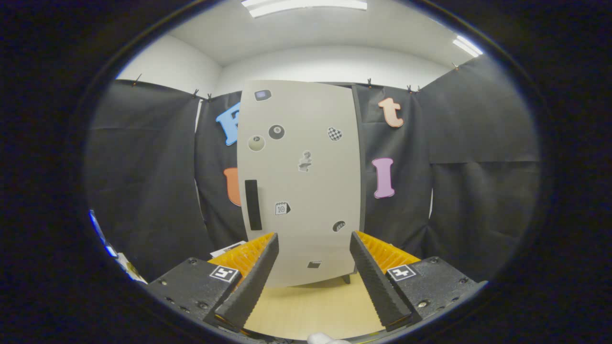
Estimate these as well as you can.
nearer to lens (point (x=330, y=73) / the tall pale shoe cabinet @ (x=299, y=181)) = tall pale shoe cabinet @ (x=299, y=181)
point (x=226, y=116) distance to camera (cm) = 102.7
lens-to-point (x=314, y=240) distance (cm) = 43.7
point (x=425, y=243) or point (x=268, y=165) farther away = point (x=425, y=243)
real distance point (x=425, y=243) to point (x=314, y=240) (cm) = 116.6
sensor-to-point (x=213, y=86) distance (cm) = 113.1
